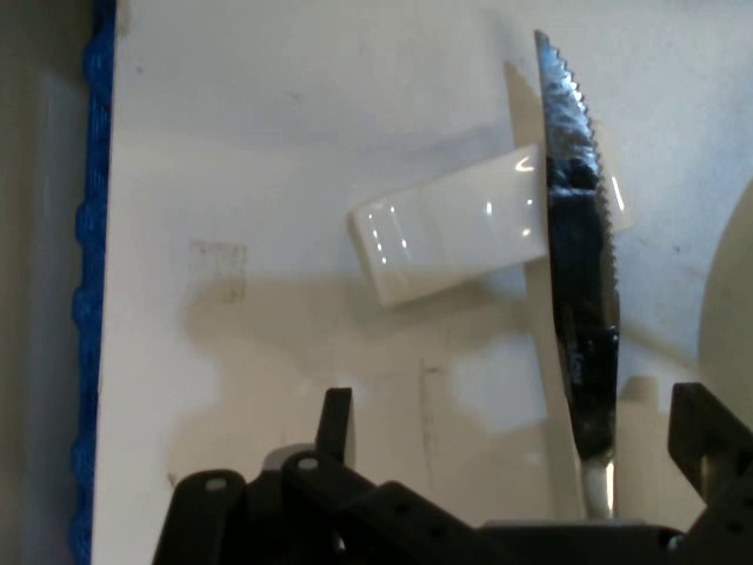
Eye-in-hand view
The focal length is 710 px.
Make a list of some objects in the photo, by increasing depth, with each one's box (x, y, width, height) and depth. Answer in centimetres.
1. serrated metal knife: [535, 31, 85, 487]; 19.6 cm
2. blue woven plastic object: [69, 0, 46, 565]; 43.1 cm

